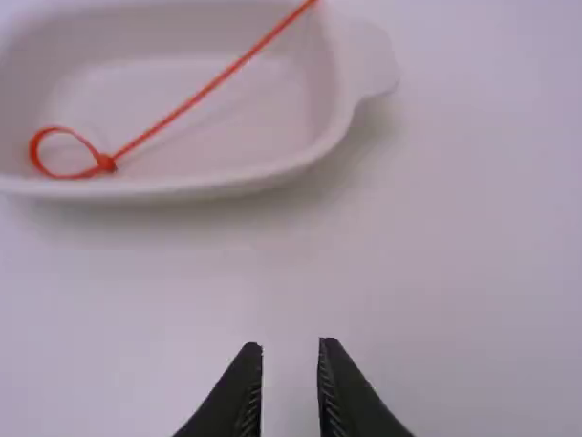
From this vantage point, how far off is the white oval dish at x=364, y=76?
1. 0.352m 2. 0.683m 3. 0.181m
3
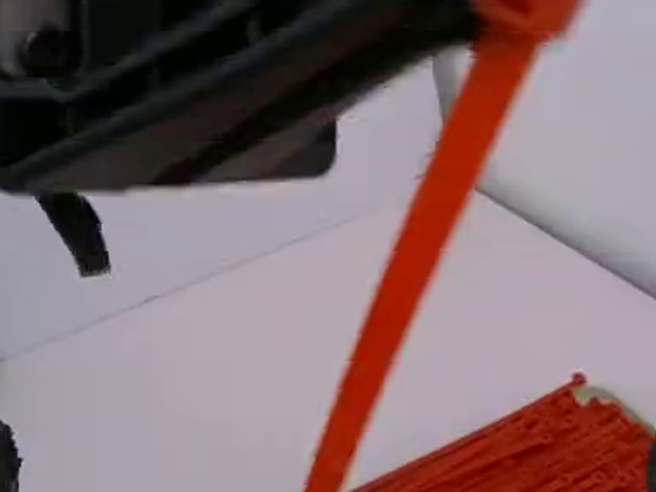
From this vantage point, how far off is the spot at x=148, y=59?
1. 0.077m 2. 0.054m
1
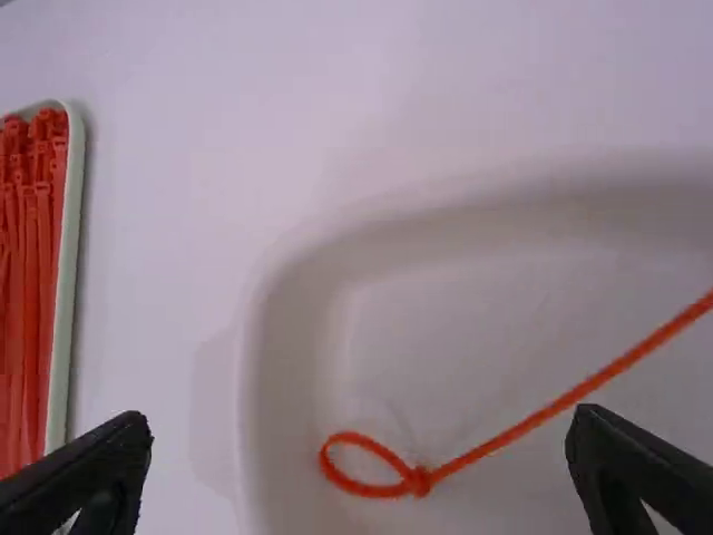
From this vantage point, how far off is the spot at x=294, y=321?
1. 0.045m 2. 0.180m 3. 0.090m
2
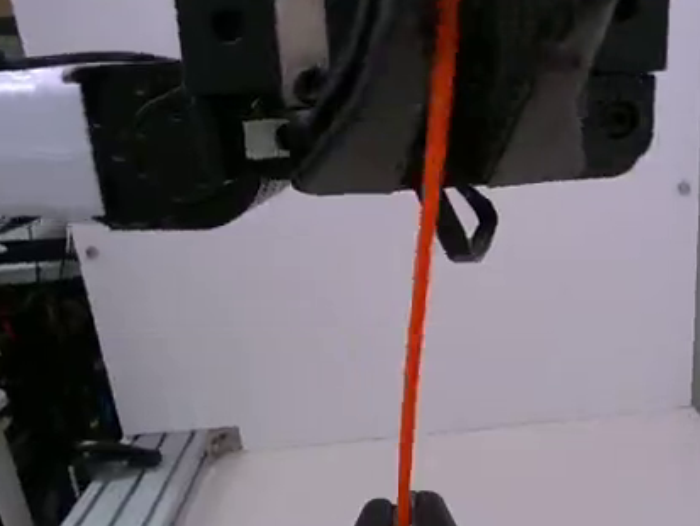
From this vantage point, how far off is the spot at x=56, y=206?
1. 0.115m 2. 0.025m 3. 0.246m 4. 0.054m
3
